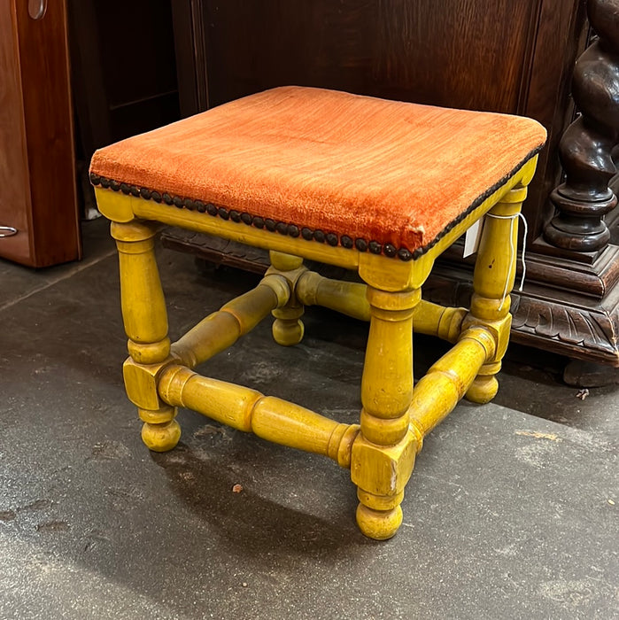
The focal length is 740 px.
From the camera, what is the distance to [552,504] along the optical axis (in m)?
0.85

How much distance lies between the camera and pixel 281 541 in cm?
80

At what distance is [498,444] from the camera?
37.3 inches

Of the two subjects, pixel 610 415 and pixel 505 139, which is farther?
pixel 610 415

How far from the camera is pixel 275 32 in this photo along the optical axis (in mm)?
1109

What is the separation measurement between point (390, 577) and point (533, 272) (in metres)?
0.48

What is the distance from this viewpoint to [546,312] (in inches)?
40.2

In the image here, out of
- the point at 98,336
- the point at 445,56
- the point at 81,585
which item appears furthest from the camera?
the point at 98,336

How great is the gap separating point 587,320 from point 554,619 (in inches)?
16.6

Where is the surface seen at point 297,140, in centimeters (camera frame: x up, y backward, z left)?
(18, -79, 1)

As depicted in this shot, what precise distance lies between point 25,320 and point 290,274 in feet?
1.53

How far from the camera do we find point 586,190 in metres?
0.97

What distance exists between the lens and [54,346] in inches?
45.1

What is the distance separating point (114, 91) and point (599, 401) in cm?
117

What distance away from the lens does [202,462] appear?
917mm

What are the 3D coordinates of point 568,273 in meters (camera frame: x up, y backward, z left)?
(0.05, -1.01, -0.35)

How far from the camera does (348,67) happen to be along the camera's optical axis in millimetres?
1071

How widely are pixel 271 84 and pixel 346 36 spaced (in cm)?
16

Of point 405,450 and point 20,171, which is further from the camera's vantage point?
point 20,171

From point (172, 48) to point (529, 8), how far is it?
101cm

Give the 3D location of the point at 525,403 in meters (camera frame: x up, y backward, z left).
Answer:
(-0.13, -1.03, -0.30)

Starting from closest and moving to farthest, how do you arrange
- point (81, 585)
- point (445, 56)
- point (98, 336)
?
point (81, 585), point (445, 56), point (98, 336)

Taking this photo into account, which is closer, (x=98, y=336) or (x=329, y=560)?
(x=329, y=560)
